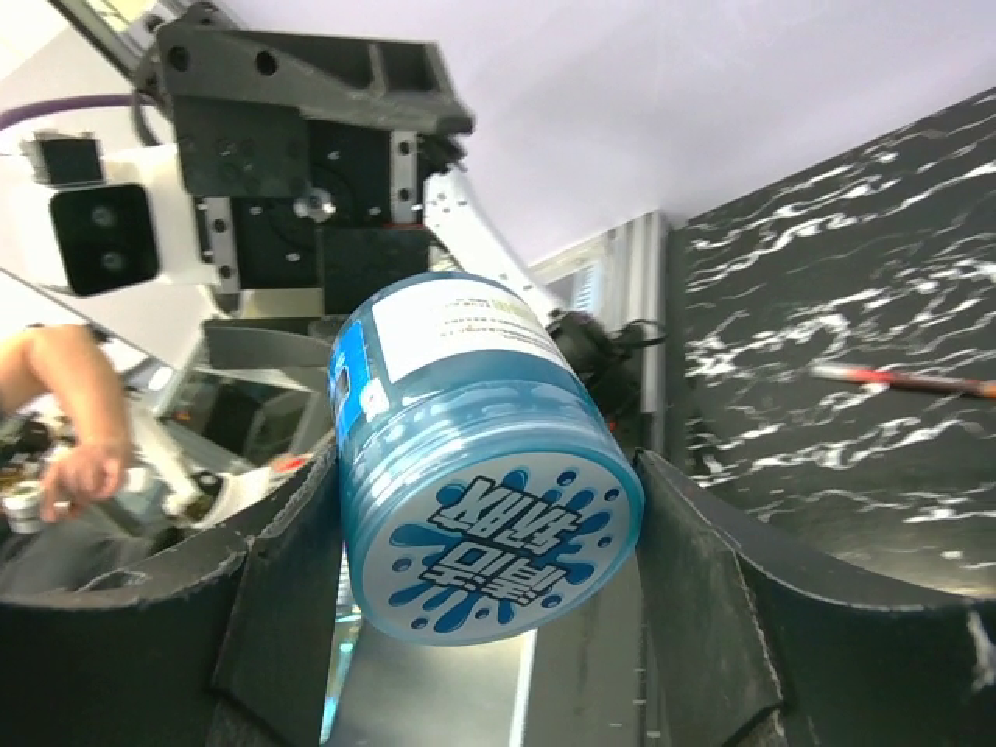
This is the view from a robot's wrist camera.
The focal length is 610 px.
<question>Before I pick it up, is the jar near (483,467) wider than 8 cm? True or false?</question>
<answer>false</answer>
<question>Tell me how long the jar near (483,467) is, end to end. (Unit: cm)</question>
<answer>approximately 9.0 cm</answer>
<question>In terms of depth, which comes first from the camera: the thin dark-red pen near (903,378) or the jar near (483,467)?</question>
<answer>the jar</answer>
